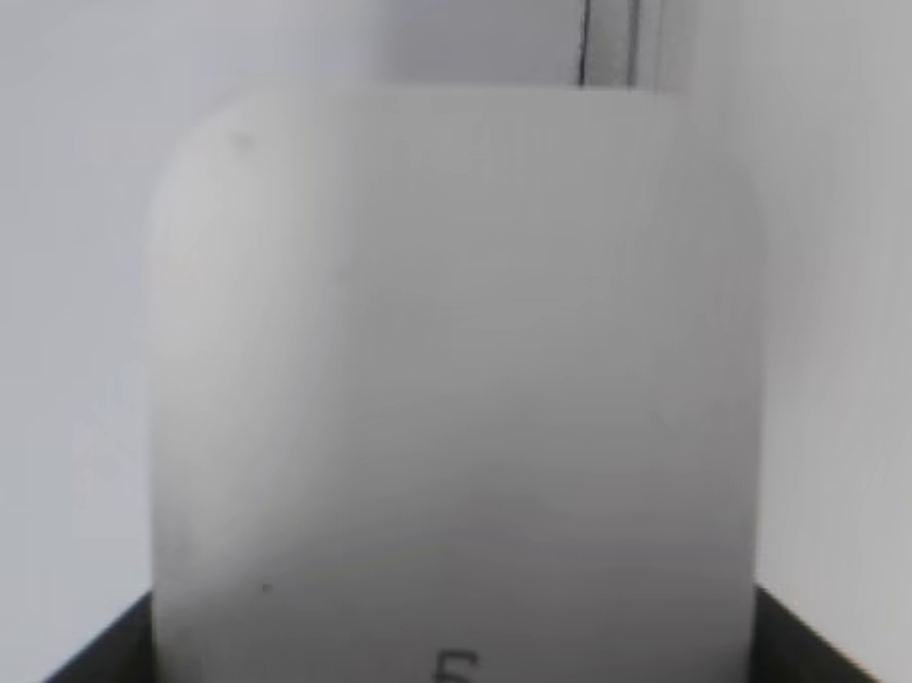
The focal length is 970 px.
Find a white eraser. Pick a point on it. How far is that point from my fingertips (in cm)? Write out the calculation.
Where the fingertips would meet: pixel (447, 640), depth ≈ 12.1 cm
White eraser: pixel (453, 395), depth ≈ 9.0 cm
Forward = object depth − fingertip depth = 9.0 − 12.1 = -3.1 cm
Right of the fingertips ≈ 0.1 cm
Down from the fingertips ≈ -2.9 cm
Total distance = √(forward² + right² + down²) = √((-3.1)² + 0.1² + (-2.9)²) = 4.2 cm
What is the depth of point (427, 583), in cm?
9.1
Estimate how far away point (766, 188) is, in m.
0.249
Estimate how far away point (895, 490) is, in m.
0.256
